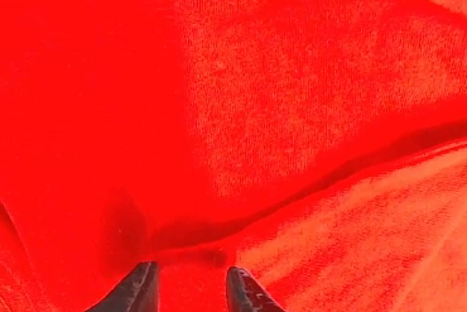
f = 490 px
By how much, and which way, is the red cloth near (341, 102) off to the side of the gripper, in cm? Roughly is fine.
4cm to the right.
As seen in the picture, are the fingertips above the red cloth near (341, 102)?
No.
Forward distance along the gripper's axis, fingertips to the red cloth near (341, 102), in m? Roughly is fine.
Approximately 0.04m.
